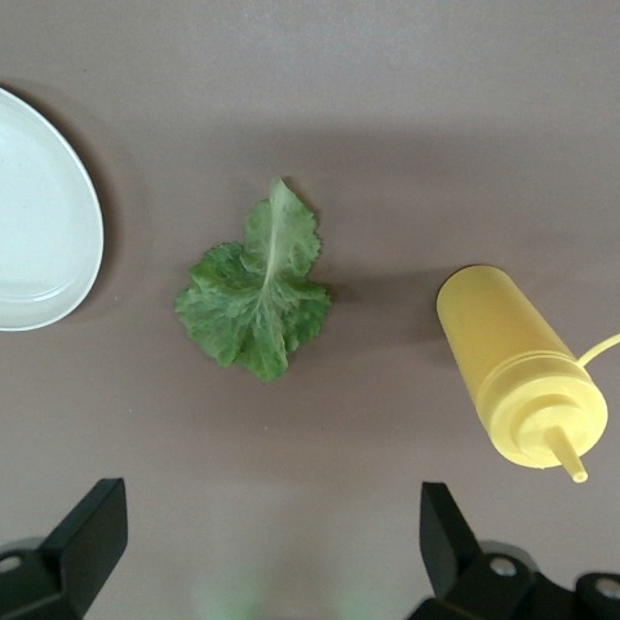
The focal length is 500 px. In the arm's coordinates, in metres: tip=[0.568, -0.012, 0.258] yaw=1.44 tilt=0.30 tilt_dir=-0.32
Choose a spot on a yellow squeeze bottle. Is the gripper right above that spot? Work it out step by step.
Yellow squeeze bottle: at (536, 399)
Spot straight below the gripper: (313, 260)
Error right in the picture ≈ 0.122 m
Error up in the picture ≈ -0.025 m
Picture right, in the arm's axes = (cos(yaw), sin(yaw)) = (cos(1.44), sin(1.44)) = (0.130, 0.991)
Picture up, in the arm's axes = (-sin(yaw), cos(yaw)) = (-0.991, 0.130)
Move = error right · picture right + error up · picture up = 0.122 · (0.130, 0.991) + (-0.025) · (-0.991, 0.130) = (0.041, 0.118) m
New position = tip + move = (0.568, -0.012) + (0.041, 0.118) = (0.609, 0.106) m
Length of the move = √(0.041² + 0.118²) = 0.125 m
Lined up (within 0.02 m)? 0.125 ≥ 0.02, so no
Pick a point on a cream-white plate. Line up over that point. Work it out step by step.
Cream-white plate: at (0, 239)
Spot straight below the gripper: (313, 260)
Error right in the picture ≈ -0.256 m
Error up in the picture ≈ 0.014 m
Picture right, in the arm's axes = (cos(yaw), sin(yaw)) = (cos(1.44), sin(1.44)) = (0.130, 0.991)
Picture up, in the arm's axes = (-sin(yaw), cos(yaw)) = (-0.991, 0.130)
Move = error right · picture right + error up · picture up = -0.256 · (0.130, 0.991) + 0.014 · (-0.991, 0.130) = (-0.047, -0.252) m
New position = tip + move = (0.568, -0.012) + (-0.047, -0.252) = (0.521, -0.264) m
Length of the move = √((-0.047)² + (-0.252)²) = 0.256 m
Lined up before moving (within 0.02 m)? 0.256 ≥ 0.02, so no
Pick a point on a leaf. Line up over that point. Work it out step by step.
Leaf: at (249, 306)
Spot straight below the gripper: (313, 260)
Error right in the picture ≈ -0.051 m
Error up in the picture ≈ -0.039 m
Picture right, in the arm's axes = (cos(yaw), sin(yaw)) = (cos(1.44), sin(1.44)) = (0.130, 0.991)
Picture up, in the arm's axes = (-sin(yaw), cos(yaw)) = (-0.991, 0.130)
Move = error right · picture right + error up · picture up = -0.051 · (0.130, 0.991) + (-0.039) · (-0.991, 0.130) = (0.032, -0.056) m
New position = tip + move = (0.568, -0.012) + (0.032, -0.056) = (0.600, -0.068) m
Length of the move = √(0.032² + (-0.056)²) = 0.064 m
Lined up before moving (within 0.02 m)? 0.064 ≥ 0.02, so no
